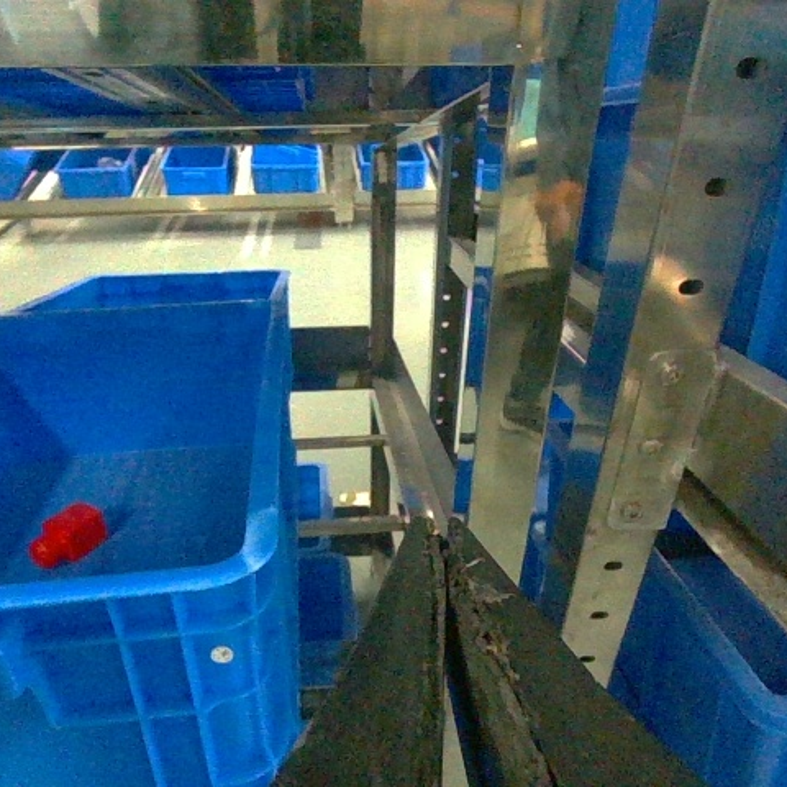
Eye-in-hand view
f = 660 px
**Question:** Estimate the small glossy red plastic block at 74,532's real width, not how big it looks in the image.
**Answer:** 0.042 m.

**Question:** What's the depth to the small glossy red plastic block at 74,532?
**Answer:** 0.548 m.

